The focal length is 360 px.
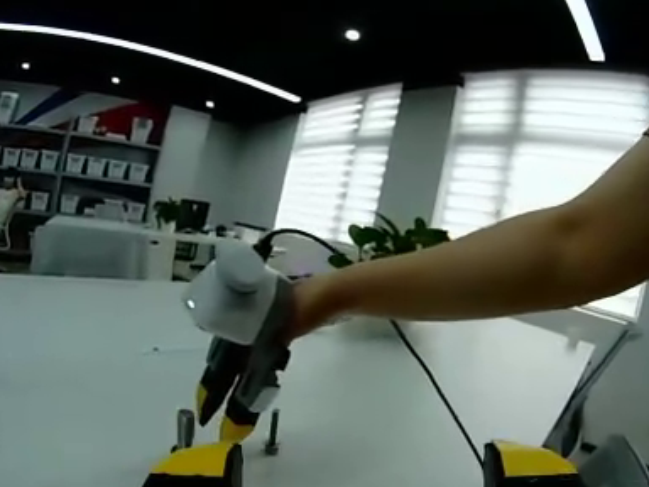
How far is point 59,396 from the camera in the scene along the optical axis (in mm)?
356

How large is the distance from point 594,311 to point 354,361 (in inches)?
76.88

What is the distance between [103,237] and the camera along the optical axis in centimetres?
159.4

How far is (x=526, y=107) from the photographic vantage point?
237.5cm

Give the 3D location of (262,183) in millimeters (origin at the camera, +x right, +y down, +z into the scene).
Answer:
(-867, -854, 4966)

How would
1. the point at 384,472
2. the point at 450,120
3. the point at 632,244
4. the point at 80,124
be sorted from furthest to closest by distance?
the point at 80,124 > the point at 450,120 > the point at 384,472 > the point at 632,244

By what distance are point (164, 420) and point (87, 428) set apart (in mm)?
109

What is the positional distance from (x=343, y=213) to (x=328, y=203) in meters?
0.283

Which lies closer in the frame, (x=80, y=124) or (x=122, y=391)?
(x=122, y=391)

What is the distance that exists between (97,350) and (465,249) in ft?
2.001

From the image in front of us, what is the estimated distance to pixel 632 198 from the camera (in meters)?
0.201

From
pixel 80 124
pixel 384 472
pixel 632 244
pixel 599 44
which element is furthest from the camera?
pixel 80 124

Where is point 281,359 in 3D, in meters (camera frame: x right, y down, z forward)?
(-0.039, 0.101, 0.303)

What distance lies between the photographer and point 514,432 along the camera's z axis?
0.514 meters

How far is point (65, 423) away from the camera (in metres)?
0.309

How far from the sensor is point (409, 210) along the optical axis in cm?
309.2

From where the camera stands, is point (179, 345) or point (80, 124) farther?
point (80, 124)

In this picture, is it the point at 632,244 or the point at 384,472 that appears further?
the point at 384,472

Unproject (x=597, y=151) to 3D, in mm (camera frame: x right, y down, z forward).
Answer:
(1874, -726, 1928)

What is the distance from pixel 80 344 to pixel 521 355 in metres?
1.310

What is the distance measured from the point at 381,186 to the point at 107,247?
8.111ft

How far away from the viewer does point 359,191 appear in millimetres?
3693

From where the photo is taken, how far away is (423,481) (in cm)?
35.9
